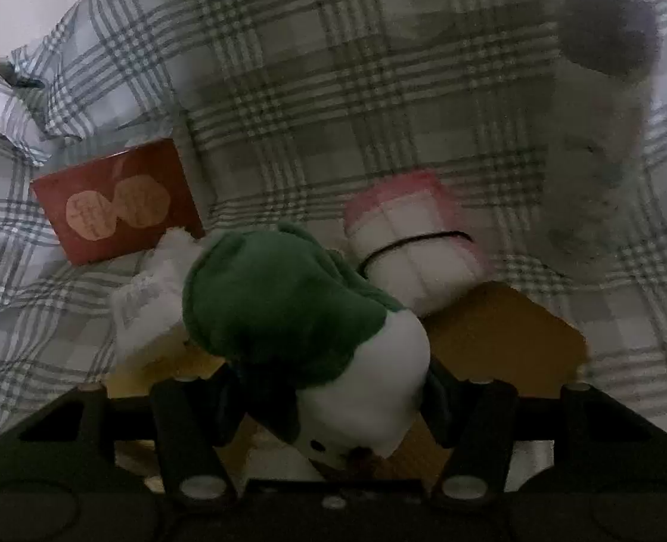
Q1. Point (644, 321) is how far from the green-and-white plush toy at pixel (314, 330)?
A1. 23.9 cm

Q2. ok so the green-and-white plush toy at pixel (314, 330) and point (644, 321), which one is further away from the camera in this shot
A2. Point (644, 321)

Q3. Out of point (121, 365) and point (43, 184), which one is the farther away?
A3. Point (43, 184)

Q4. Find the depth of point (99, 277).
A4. 34.6 cm

